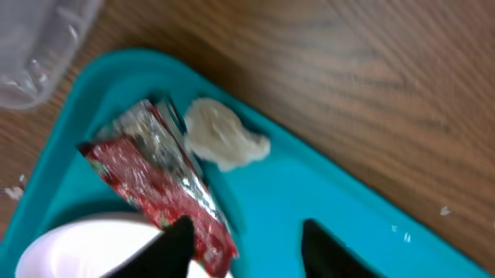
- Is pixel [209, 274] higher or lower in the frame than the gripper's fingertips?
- Lower.
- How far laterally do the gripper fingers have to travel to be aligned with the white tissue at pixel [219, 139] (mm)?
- 16 mm to the left.
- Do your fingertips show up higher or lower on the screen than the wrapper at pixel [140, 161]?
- Lower.
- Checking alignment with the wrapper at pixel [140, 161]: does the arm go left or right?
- Left.
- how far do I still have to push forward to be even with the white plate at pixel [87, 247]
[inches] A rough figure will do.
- 3 in.
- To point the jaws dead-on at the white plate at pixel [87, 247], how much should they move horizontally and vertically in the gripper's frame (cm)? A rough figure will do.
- 13 cm to the left, 10 cm down.
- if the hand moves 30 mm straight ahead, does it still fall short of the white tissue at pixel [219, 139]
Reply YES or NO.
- YES.
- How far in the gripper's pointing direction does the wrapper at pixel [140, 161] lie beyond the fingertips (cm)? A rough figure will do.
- 6 cm.
